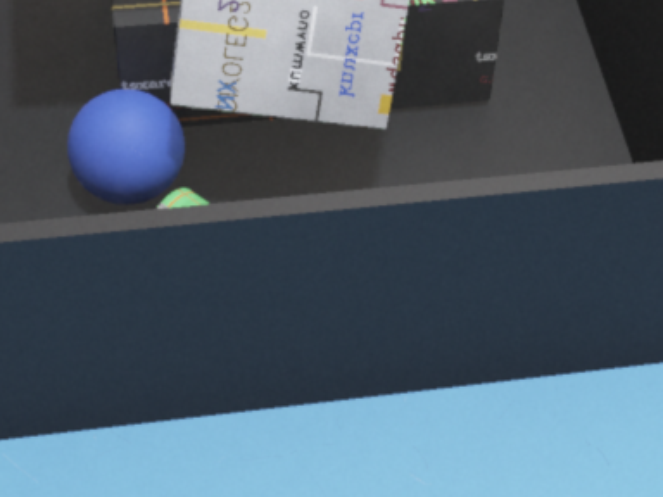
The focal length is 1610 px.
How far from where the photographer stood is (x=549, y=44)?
2.451ft

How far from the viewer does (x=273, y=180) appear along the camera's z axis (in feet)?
2.268

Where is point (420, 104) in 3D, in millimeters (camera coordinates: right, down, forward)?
(40, -64, 715)

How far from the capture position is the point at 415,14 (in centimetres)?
67.2

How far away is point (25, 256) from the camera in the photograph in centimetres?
52.7

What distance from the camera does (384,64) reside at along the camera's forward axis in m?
0.623

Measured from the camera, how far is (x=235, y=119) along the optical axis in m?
0.705

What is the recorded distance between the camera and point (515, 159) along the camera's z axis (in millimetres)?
703

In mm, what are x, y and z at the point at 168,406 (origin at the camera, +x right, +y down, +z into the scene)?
(-61, 60, 613)

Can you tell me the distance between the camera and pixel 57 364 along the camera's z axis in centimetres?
58.0
